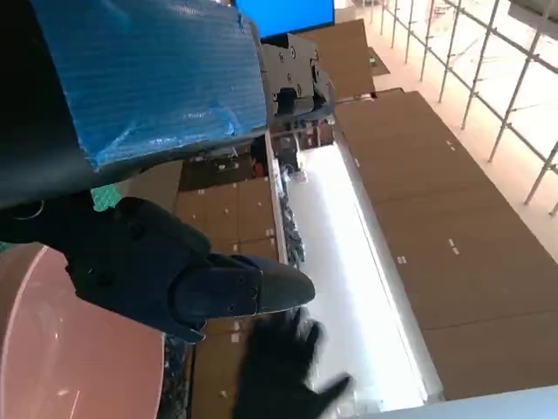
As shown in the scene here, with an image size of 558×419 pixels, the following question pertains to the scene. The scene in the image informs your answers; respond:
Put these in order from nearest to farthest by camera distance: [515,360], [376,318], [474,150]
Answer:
[515,360]
[376,318]
[474,150]

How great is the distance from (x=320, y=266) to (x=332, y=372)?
0.69m

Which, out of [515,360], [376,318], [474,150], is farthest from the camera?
[474,150]

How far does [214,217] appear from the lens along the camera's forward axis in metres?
2.37

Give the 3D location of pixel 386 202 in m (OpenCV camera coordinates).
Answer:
(0.687, -0.056, 2.158)

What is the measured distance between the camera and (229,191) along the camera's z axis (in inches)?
99.27

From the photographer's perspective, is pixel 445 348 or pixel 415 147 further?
pixel 415 147

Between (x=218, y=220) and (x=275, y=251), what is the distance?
1.642ft

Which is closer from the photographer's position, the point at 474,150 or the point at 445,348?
the point at 445,348

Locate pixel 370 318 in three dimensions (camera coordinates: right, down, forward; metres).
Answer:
(0.556, 0.635, 2.038)

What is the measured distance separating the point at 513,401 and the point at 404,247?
3.477ft

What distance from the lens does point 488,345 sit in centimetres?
149.8

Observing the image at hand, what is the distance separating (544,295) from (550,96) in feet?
6.17

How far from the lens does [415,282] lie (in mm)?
1770

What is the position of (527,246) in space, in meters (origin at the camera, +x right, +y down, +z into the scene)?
(1.321, 0.184, 1.788)

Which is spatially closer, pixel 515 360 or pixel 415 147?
pixel 515 360

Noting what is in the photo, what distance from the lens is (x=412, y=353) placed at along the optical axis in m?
1.69

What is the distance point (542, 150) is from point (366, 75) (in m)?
1.65

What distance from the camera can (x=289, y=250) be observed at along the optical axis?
7.643 ft

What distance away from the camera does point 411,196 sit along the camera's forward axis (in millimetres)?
2153

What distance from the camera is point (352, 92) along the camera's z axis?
3.38 metres

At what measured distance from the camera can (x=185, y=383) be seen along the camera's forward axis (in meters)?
1.62

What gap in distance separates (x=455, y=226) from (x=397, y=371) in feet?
2.85
